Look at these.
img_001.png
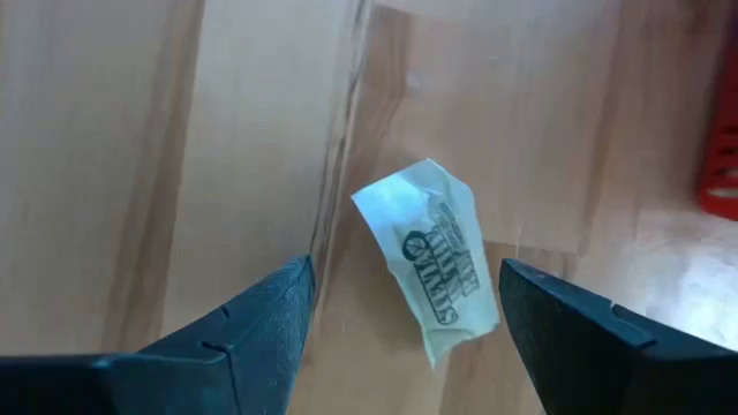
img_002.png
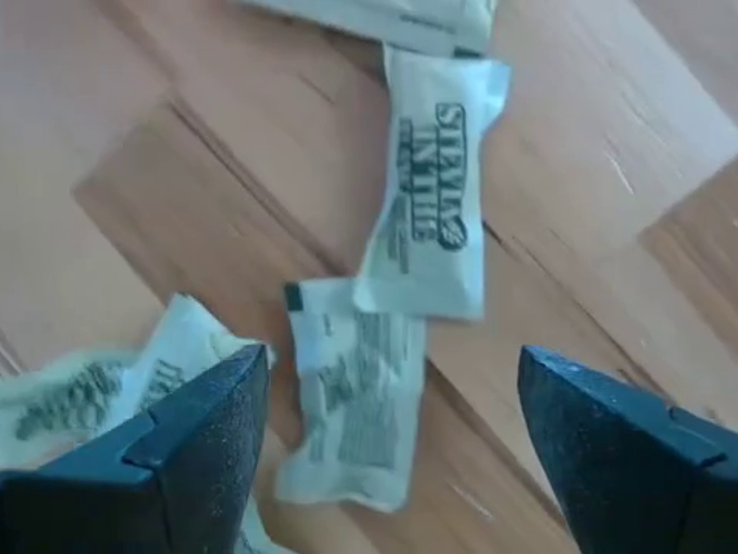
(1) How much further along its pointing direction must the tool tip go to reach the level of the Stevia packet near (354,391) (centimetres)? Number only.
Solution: 1.4
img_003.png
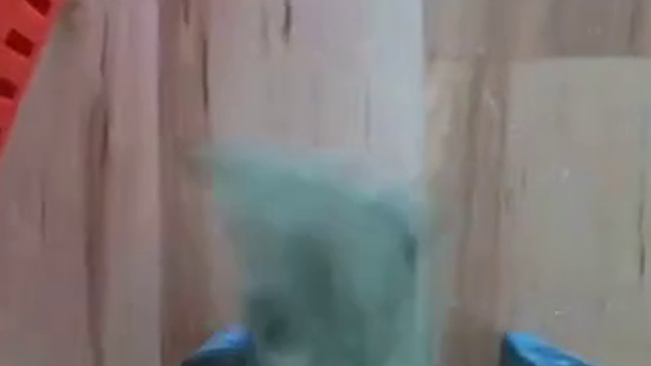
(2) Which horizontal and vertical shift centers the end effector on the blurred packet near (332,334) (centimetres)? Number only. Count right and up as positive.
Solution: -0.8, +0.3
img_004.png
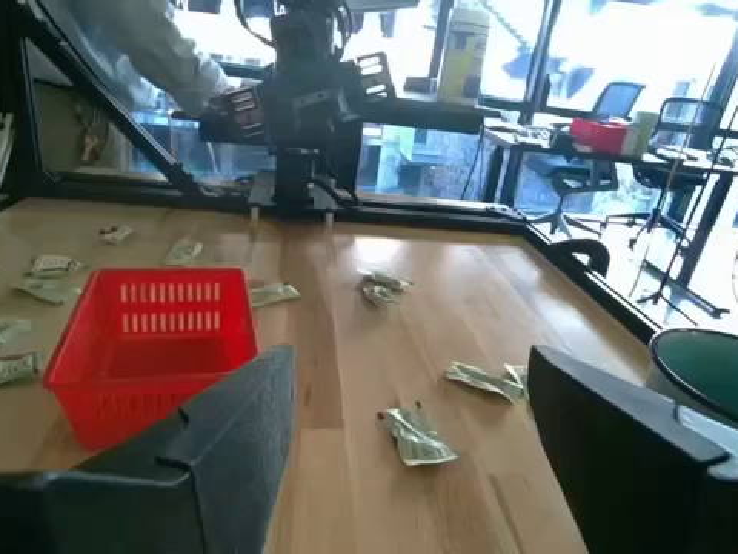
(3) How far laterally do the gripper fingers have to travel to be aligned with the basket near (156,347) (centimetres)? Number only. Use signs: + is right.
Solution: -17.7
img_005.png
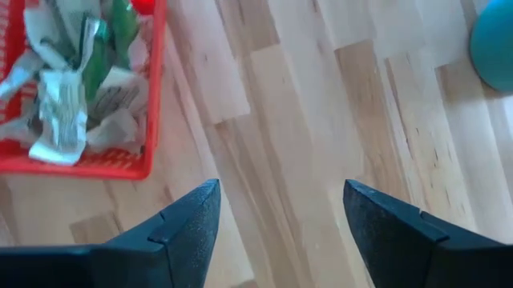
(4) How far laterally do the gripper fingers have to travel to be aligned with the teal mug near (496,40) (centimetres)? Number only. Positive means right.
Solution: +19.2
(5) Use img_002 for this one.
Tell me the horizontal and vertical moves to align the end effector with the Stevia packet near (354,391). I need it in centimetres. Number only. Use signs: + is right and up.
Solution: -1.0, -1.5
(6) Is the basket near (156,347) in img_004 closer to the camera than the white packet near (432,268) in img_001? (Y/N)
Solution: N
